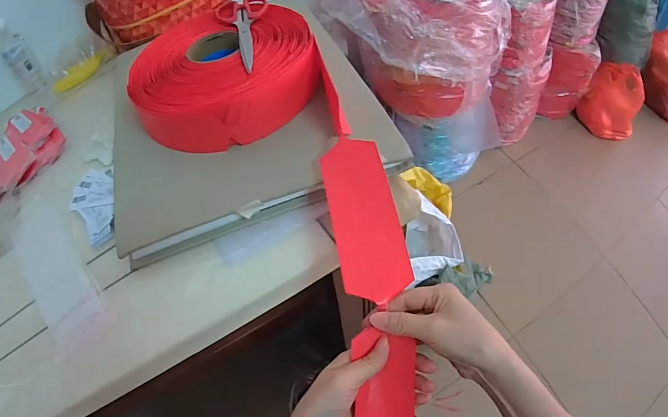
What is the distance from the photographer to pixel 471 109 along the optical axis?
1019mm

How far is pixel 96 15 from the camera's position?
0.640 metres

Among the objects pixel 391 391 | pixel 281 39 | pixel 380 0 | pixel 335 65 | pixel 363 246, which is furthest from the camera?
pixel 380 0

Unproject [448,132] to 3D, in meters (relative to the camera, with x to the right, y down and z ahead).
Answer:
(0.311, -0.210, 1.073)

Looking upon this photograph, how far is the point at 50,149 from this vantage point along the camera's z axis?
0.580 meters

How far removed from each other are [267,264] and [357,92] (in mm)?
251

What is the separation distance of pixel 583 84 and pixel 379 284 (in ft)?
5.375

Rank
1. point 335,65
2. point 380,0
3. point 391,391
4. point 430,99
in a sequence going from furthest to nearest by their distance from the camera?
1. point 430,99
2. point 380,0
3. point 335,65
4. point 391,391

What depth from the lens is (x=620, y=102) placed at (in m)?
1.486

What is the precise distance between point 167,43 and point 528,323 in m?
1.203

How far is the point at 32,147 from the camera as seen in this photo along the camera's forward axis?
1.908ft

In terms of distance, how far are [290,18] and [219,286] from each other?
14.55 inches

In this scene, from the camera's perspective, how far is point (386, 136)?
18.62 inches

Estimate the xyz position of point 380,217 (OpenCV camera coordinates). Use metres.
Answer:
(0.044, 0.008, 0.382)

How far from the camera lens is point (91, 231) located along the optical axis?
1.508 ft

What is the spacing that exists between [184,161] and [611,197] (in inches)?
60.96

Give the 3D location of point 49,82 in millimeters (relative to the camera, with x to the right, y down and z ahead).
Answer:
(-599, -299, 700)

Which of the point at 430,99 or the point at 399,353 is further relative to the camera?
the point at 430,99

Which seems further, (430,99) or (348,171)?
(430,99)

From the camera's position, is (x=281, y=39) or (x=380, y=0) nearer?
(x=281, y=39)

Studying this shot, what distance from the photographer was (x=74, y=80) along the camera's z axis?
2.279 ft

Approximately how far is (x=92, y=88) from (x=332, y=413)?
0.732 meters

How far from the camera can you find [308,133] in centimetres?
47.8
